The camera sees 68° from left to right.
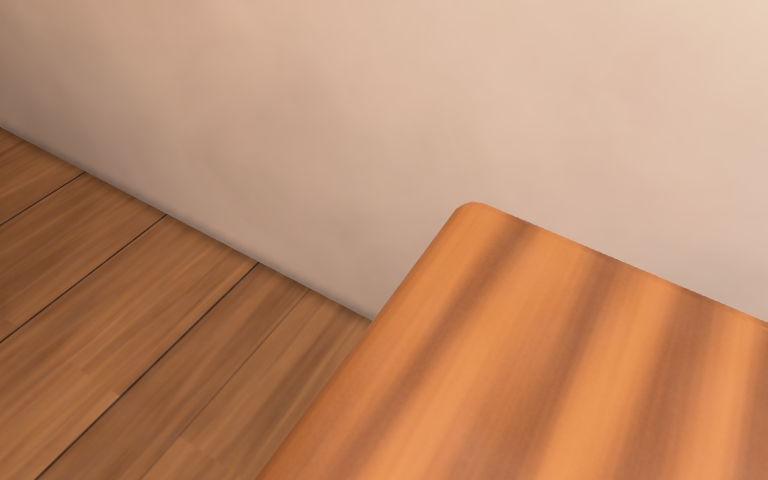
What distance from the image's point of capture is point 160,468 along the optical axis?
967 mm

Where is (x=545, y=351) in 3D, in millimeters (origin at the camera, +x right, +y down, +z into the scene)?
(71, 49, 252)

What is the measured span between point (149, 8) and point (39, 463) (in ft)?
2.589

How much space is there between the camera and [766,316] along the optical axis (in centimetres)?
73.5

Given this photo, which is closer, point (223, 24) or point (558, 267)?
point (558, 267)

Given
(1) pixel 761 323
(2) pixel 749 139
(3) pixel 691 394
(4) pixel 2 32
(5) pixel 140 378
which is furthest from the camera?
(4) pixel 2 32

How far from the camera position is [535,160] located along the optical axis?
76.9 centimetres

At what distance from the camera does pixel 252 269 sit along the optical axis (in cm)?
128.6

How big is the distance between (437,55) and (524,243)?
0.511 m

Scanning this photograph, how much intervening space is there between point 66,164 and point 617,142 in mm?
1363

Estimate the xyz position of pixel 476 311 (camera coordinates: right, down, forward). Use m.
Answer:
(0.043, 0.033, 0.264)

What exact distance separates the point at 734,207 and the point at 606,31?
257 millimetres

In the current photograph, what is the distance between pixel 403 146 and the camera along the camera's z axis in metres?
0.872

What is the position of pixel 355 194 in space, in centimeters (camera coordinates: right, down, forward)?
(-5.0, -7.9, 99.5)

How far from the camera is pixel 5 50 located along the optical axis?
1.304 metres

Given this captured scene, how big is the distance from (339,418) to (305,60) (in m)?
0.737

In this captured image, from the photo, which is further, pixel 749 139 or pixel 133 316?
pixel 133 316

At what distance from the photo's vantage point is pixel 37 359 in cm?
109.0

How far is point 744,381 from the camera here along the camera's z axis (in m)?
0.249

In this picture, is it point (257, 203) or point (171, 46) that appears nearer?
point (171, 46)

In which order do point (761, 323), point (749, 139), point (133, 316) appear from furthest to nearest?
point (133, 316) > point (749, 139) > point (761, 323)

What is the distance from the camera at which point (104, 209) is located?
138.1 centimetres

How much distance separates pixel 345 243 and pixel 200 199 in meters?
0.387
